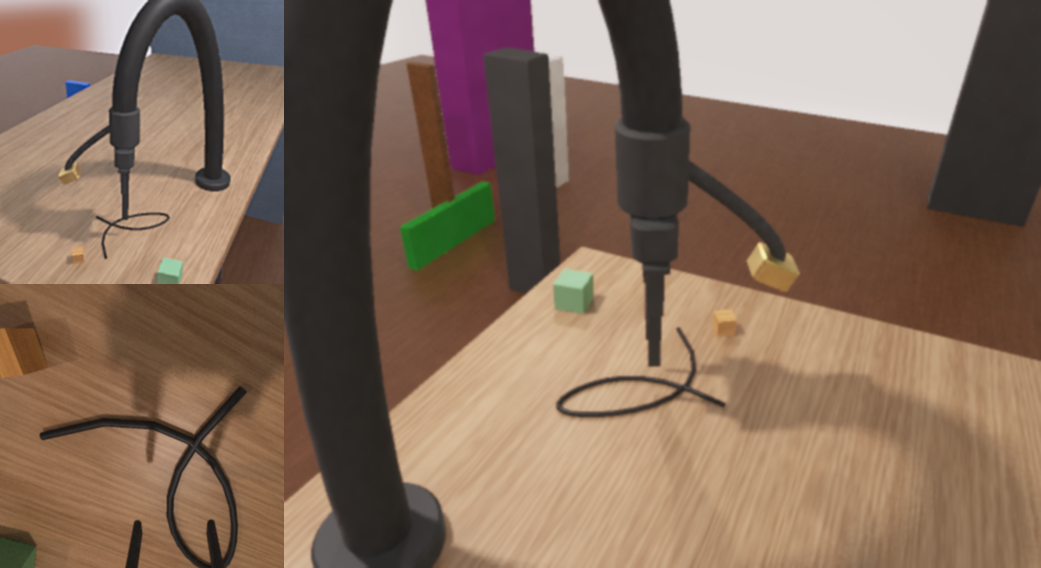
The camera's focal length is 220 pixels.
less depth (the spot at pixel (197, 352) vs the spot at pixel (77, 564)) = the spot at pixel (197, 352)
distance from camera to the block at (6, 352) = 11.5 cm
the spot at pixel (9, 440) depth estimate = 16.5 cm
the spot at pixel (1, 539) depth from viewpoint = 20.8 cm
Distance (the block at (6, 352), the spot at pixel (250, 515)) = 18.6 cm
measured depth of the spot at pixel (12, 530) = 20.5 cm
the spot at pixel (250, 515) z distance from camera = 15.7 cm
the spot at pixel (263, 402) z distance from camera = 12.1 cm
